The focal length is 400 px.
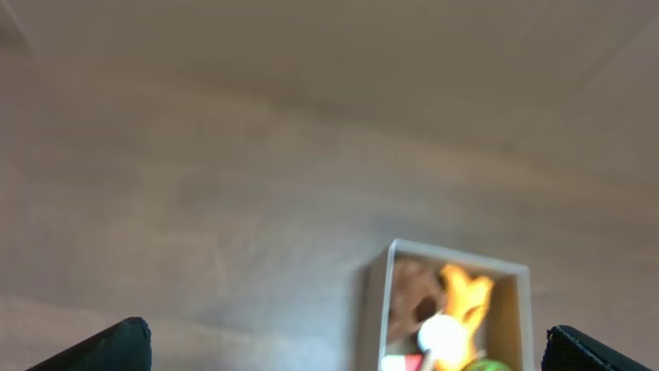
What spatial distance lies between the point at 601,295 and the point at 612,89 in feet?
1.10

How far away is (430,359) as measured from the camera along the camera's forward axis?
47.9cm

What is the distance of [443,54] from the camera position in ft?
1.76

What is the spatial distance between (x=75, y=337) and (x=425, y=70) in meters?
0.56

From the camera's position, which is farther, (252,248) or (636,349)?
(636,349)

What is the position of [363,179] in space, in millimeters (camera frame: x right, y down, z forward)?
(55, -10, 646)

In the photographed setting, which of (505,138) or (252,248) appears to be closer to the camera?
(252,248)

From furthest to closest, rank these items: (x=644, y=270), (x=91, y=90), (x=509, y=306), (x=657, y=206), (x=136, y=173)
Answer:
1. (x=657, y=206)
2. (x=644, y=270)
3. (x=91, y=90)
4. (x=136, y=173)
5. (x=509, y=306)

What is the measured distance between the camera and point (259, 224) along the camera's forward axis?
0.58 meters

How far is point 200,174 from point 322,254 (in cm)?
21.4

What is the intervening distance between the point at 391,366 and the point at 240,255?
0.25 metres

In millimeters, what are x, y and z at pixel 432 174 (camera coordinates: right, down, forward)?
(176, -19, 676)

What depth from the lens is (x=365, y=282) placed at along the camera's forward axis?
1.879ft

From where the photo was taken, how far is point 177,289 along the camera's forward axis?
524 mm

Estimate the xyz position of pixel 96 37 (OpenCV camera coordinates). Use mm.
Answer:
(-333, -212, 596)

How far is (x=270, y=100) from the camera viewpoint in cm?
67.1

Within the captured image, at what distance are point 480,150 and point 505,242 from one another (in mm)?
173

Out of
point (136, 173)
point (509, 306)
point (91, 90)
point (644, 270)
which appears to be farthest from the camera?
point (644, 270)

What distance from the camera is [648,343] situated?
61.2 centimetres

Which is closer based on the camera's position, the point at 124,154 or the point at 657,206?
the point at 124,154

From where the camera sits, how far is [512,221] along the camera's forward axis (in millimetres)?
666

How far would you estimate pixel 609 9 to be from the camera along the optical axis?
1.453ft

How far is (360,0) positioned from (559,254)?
1.701ft
